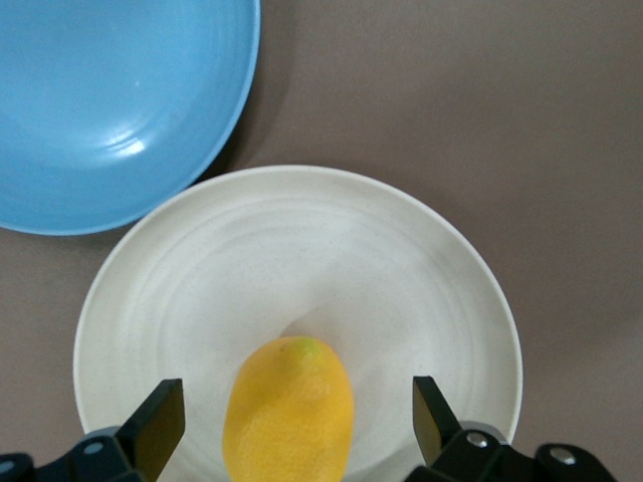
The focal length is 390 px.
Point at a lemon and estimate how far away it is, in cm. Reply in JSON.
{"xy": [291, 407], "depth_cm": 16.3}
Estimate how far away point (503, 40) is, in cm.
18.9
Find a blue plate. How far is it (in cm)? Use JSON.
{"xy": [124, 92], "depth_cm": 19.0}
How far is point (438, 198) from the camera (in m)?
0.20
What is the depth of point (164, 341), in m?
0.21
